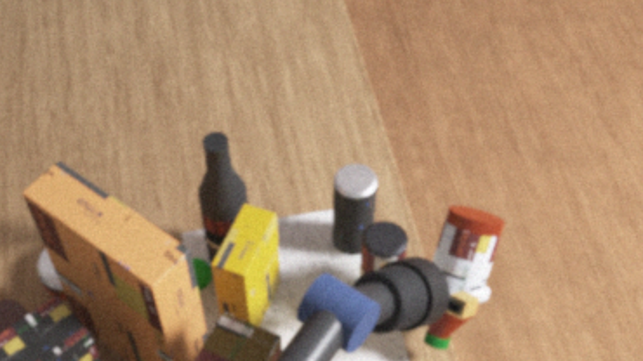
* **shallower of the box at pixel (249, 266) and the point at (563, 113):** the box at pixel (249, 266)
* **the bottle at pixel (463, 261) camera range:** 107.4 centimetres
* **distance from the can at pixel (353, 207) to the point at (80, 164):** 43.7 centimetres
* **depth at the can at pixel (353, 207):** 116.0 centimetres
